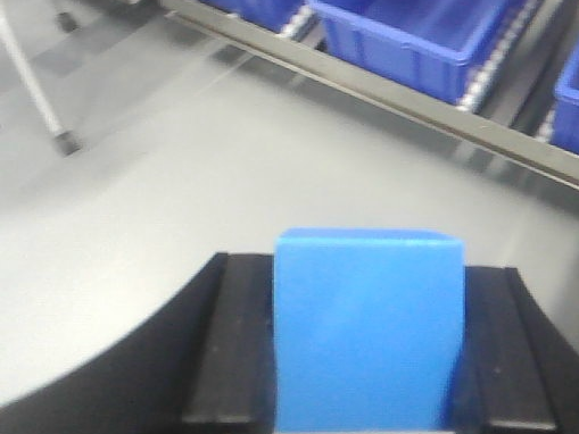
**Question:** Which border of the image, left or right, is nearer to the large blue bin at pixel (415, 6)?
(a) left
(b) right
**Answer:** b

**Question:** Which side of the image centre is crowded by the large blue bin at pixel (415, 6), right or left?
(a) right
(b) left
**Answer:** a

